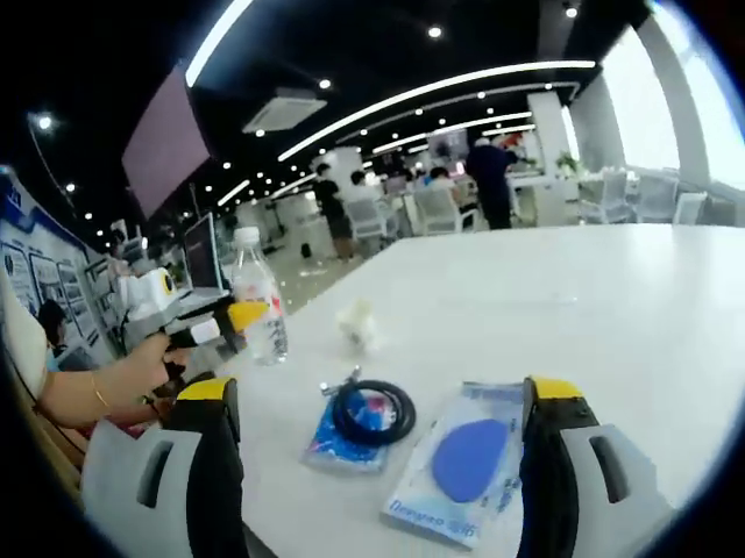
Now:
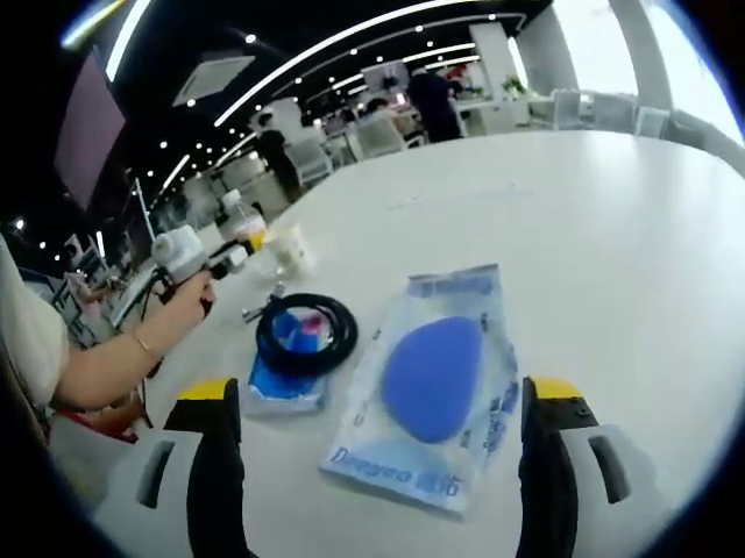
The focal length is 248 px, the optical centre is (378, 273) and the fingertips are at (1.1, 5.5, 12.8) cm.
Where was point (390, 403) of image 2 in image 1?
[437, 474]
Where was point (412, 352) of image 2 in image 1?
[459, 440]
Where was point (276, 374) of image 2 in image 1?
[347, 441]
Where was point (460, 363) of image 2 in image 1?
[490, 452]
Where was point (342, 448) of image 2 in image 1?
[397, 500]
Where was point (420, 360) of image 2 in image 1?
[463, 446]
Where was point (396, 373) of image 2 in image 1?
[444, 453]
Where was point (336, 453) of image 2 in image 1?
[393, 504]
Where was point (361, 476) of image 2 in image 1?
[410, 519]
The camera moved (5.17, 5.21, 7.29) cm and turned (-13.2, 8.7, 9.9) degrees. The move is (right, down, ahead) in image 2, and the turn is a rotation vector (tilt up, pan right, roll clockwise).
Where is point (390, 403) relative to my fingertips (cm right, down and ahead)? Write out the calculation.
Same point in image 1: (437, 474)
Lens distortion: too large to triangulate
Estimated depth ≈ 17.2 cm
Right of the camera ≈ 0.9 cm
Down from the camera ≈ 10.1 cm
From the fingertips = (right, down, depth) - fingertips = (0.9, 10.1, 17.2) - (1.1, 5.5, 12.8) = (-0.2, 4.6, 4.4) cm
Between the fingers? no
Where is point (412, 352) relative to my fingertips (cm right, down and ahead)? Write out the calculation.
Same point in image 1: (459, 440)
Lens distortion: too large to triangulate
Estimated depth ≈ 20.0 cm
Right of the camera ≈ 2.9 cm
Down from the camera ≈ 6.7 cm
From the fingertips = (right, down, depth) - fingertips = (2.9, 6.7, 20.0) - (1.1, 5.5, 12.8) = (1.8, 1.2, 7.2) cm
Between the fingers? no
